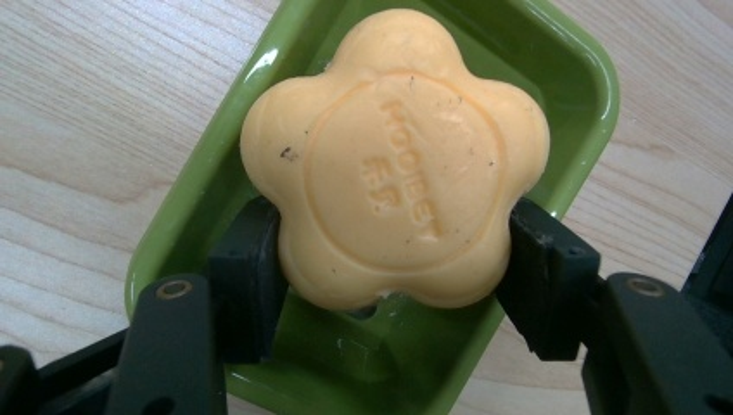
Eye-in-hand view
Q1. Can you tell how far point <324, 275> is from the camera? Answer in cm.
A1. 7.3 cm

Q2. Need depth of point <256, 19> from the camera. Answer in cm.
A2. 11.4 cm

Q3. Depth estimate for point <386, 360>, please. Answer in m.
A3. 0.126 m

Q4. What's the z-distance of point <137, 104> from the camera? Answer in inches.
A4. 4.4 in

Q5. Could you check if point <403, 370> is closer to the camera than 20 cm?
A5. yep

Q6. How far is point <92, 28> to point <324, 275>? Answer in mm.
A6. 103 mm

